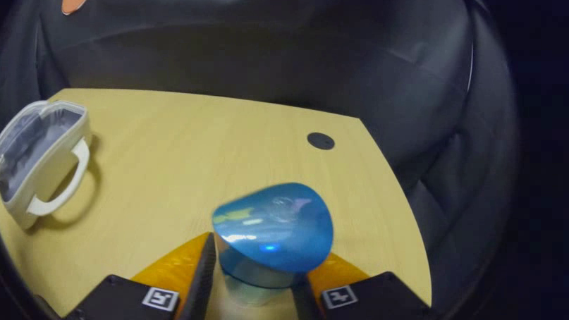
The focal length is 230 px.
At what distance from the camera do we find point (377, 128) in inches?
25.46

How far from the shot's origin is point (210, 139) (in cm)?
39.8

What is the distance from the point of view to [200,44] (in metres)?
0.484

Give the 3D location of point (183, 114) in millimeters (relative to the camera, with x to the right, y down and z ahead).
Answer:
(-214, -113, 458)

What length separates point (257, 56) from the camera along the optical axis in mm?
512

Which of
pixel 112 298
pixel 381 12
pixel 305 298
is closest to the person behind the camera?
pixel 112 298

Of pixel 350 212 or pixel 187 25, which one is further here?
pixel 187 25

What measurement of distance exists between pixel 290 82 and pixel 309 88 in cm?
5.2

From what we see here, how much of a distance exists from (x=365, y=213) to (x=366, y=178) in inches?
3.40

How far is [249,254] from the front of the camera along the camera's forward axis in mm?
78

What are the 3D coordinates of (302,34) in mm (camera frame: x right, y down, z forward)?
(55, -331, 475)

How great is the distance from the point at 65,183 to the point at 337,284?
375mm

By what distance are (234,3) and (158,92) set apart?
0.331 m

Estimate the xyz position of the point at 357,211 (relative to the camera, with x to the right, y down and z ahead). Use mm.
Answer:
(107, 82, 313)

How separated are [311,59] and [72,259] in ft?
2.064

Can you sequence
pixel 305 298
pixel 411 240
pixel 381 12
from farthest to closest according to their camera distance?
pixel 381 12 > pixel 411 240 > pixel 305 298

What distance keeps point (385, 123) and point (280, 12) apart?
44.2cm

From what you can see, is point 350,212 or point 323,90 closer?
point 350,212

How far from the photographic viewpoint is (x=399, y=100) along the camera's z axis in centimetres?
57.7

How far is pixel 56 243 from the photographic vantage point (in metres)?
0.160

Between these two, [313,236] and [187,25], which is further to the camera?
[187,25]

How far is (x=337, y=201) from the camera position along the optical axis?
0.325 meters

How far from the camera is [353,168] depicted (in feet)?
1.303
